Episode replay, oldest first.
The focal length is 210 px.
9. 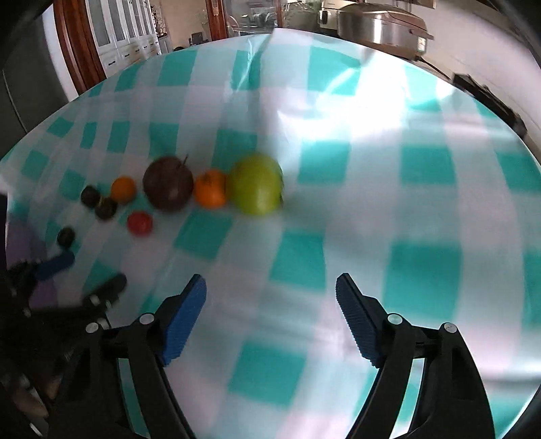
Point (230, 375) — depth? 16.0 cm
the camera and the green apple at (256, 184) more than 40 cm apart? No
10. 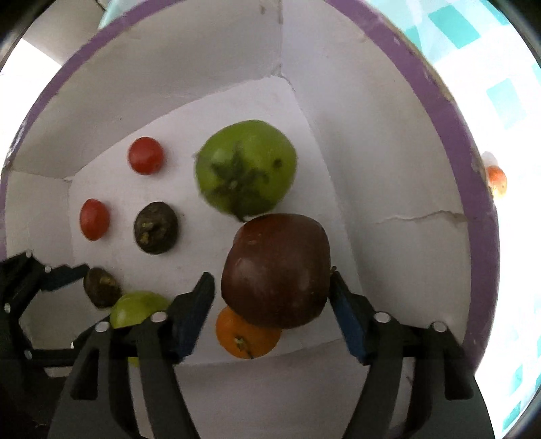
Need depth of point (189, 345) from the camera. 6.7 cm
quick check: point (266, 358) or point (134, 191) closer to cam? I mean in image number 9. Point (266, 358)
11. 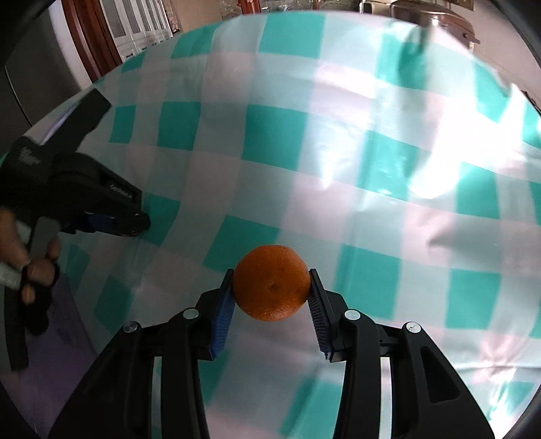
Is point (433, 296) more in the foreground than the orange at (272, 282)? No
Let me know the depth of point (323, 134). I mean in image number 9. 22.2 cm
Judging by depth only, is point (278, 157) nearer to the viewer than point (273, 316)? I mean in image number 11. No
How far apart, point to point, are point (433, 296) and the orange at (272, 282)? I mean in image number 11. 14.6 cm
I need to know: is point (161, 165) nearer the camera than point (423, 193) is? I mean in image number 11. No
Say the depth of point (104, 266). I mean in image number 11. 18.1 cm
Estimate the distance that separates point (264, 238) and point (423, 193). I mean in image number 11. 16.5 cm
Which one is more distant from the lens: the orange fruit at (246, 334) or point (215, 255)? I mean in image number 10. Point (215, 255)
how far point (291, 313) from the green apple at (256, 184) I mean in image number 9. 14.0 cm
